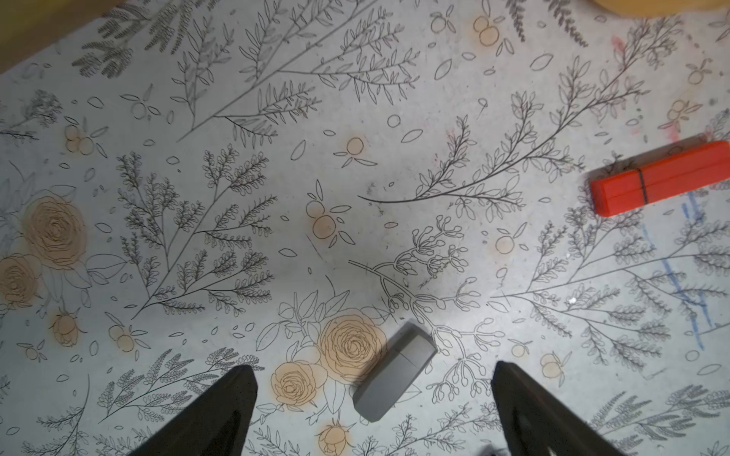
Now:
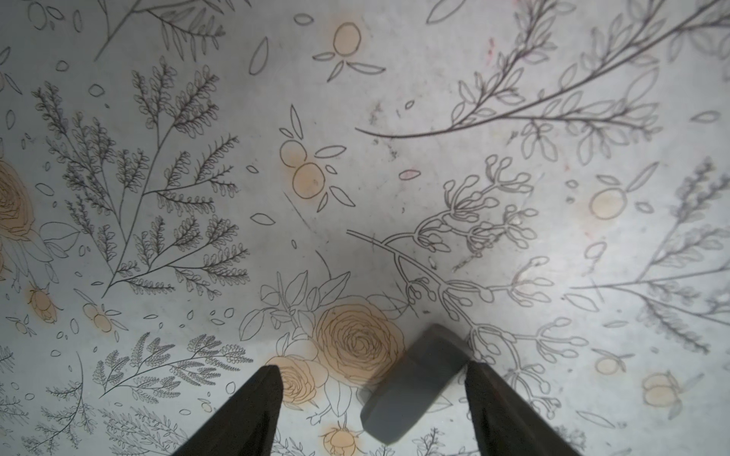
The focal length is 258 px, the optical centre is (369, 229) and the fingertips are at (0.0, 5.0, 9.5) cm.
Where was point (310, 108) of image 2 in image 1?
[329, 182]
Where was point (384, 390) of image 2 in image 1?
[372, 380]
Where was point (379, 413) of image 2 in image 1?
[368, 399]
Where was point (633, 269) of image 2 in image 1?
[524, 284]
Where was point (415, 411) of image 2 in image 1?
[395, 395]
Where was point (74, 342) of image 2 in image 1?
[88, 364]
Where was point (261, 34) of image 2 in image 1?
[301, 138]
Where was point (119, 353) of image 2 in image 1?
[134, 372]
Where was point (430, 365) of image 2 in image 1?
[407, 357]
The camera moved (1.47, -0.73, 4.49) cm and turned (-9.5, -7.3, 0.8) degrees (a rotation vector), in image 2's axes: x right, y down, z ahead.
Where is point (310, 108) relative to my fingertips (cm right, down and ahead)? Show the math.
Same point in image 1: (329, 182)
Lens distortion: small
Corrected for the turn = (329, 182) rotated by (9.5, 7.3, -0.8) degrees = (360, 137)
Shift in x = 360 - 310 = 50 px
Pixels from centre = 360 - 369 = -9 px
Depth = (focal length · move right - pixels from centre · move ahead) / shift = (258 · 1.47 - (-9) · 4.49) / 50 = (379.26 - (-40.41)) / 50 = 419.67 / 50 = 8.4 cm
Right of the camera ≈ -1.9 cm
Down from the camera ≈ -3.7 cm
Offset = (right, down, depth) - fingertips = (-1.9, -3.7, 8.4) - (0.0, 5.0, 9.5) = (-1.9, -8.7, -1.1) cm
Is that point where the fingertips would close? no
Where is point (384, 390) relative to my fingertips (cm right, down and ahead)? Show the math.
Same point in image 1: (372, 380)
Lens distortion: small
Corrected for the turn = (372, 380) rotated by (9.5, 7.3, -0.8) degrees = (405, 328)
Shift in y = 328 - 390 = -62 px
Pixels from centre = 328 - 229 = 99 px
Depth = (focal length · move down - pixels from centre · move ahead) / shift = (258 · (-0.73) - 99 · 4.49) / (-62) = (-188.34 - 444.51) / (-62) = -632.85 / (-62) = 10.2 cm
Right of the camera ≈ 0.6 cm
Down from the camera ≈ 6.0 cm
Offset = (right, down, depth) - fingertips = (0.6, 6.0, 10.2) - (0.0, 5.0, 9.5) = (0.6, 1.0, 0.7) cm
Is that point where the fingertips would close? maybe
